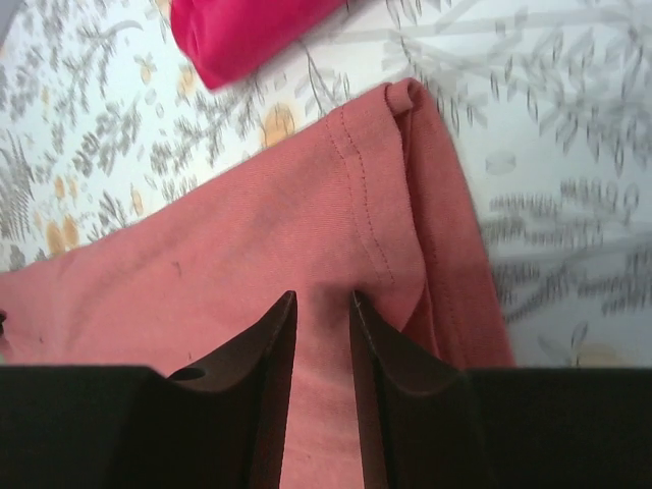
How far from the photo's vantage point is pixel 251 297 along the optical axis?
18.9 centimetres

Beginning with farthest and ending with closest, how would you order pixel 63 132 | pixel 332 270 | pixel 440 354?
1. pixel 63 132
2. pixel 332 270
3. pixel 440 354

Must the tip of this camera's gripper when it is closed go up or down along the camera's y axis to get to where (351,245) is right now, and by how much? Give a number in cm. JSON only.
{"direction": "up", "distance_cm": 2.1}

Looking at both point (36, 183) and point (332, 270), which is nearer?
point (332, 270)

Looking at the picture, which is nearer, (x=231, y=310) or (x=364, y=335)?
(x=364, y=335)

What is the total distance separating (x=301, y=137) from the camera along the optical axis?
151 mm

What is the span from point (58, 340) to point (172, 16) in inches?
13.71

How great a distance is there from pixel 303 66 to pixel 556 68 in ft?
0.284

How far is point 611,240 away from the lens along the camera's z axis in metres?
0.100

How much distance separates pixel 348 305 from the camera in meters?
0.152

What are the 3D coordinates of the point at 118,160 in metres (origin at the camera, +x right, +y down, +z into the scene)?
(-0.132, -0.056, 0.252)

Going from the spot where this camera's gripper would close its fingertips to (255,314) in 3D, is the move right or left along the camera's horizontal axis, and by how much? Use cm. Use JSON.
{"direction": "left", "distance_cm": 3.3}

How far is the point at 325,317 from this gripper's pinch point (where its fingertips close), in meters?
0.014

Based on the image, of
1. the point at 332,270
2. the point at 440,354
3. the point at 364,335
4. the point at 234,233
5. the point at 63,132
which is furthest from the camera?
the point at 63,132

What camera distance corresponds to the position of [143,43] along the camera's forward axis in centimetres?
21.4

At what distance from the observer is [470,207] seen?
11.9 centimetres

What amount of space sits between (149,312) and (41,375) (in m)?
0.243

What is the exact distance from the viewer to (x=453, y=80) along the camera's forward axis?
11.7 centimetres

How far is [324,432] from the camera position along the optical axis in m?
0.169

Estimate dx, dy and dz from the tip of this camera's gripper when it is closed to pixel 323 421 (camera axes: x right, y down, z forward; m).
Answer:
(0.000, 0.054, 0.019)

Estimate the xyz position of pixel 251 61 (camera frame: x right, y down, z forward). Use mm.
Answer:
(-28, -69, 145)

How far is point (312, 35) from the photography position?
14.5 centimetres

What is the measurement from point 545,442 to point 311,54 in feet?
0.482

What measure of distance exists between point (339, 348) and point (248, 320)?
0.187 feet

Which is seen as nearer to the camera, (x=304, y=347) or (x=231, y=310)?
(x=304, y=347)

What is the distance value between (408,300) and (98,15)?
9.83 inches

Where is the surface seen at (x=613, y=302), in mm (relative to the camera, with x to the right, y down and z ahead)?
(74, 14, 102)
